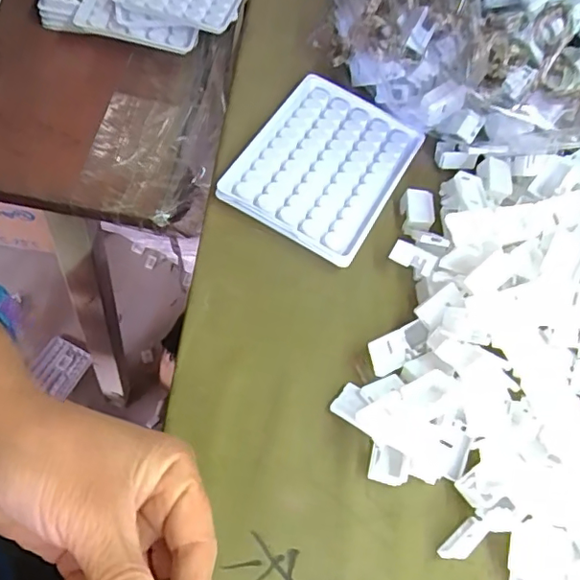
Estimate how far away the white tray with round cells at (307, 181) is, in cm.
36.0
